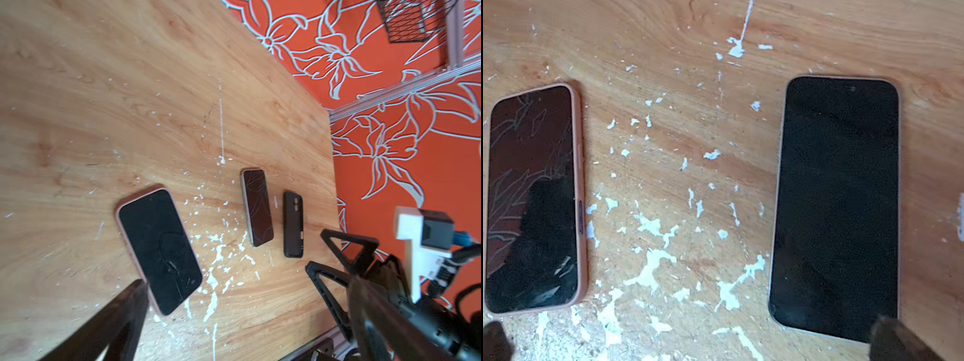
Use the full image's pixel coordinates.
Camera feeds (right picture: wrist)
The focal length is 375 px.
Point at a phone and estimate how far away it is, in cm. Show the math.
Position in the image: (834, 205)
Opposite edges: (777, 204), (898, 212)
Size in pixels = √((898 - 777)² + (212 - 204)²) = 121 px
Physical size ≈ 7.0 cm
Distance = focal length × physical size / size in pixels = 375 × 7.0 / 121 = 21.7 cm
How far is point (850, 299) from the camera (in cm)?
21.2
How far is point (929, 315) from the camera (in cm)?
20.9
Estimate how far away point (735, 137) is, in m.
0.260
